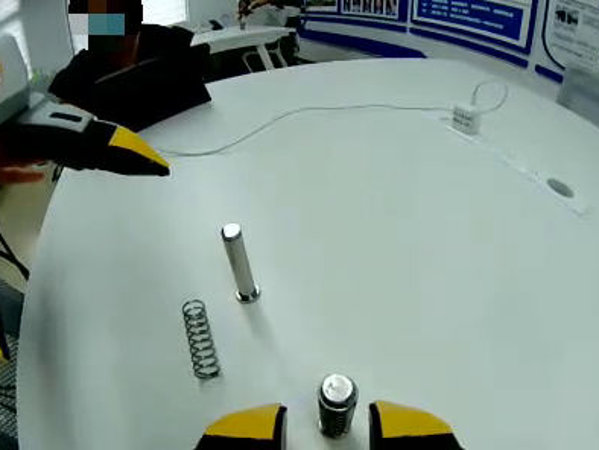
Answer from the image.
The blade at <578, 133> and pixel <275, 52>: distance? No blade in view, so I can't say.
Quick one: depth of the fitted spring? Roughly 105 millimetres.
